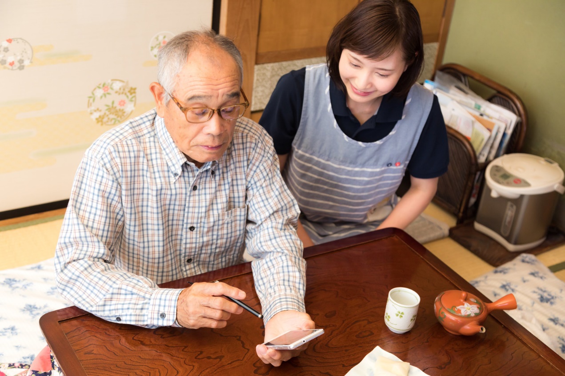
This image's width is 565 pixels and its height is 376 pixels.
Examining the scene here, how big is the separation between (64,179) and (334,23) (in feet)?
5.92

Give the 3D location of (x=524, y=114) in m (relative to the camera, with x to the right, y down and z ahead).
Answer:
(1.35, -0.41, 3.08)

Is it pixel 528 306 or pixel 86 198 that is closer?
pixel 86 198

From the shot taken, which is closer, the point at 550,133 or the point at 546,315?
the point at 546,315

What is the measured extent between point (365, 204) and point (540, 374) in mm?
1018

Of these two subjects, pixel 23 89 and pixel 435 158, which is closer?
pixel 435 158

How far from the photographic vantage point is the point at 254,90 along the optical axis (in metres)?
3.20

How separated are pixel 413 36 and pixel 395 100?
0.29 m

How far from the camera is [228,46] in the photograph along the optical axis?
1.40 meters

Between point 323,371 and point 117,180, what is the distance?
0.71 metres

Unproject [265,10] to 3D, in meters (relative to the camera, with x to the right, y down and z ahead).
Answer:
(-0.10, -0.98, 3.02)

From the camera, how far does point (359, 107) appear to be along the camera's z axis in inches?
77.0

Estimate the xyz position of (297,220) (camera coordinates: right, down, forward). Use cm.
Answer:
(5, 10, 169)

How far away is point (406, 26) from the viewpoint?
5.45 ft

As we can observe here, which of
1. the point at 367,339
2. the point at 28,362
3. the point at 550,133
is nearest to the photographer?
the point at 367,339

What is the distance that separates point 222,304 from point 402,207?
110cm

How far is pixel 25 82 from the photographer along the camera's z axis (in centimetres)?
260

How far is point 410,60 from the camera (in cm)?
175

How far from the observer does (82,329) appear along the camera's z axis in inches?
50.1

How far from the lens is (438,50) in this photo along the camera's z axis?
12.3ft

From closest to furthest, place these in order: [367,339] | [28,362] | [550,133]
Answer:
[367,339] → [28,362] → [550,133]

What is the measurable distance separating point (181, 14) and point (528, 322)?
2197 mm

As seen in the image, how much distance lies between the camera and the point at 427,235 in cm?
301
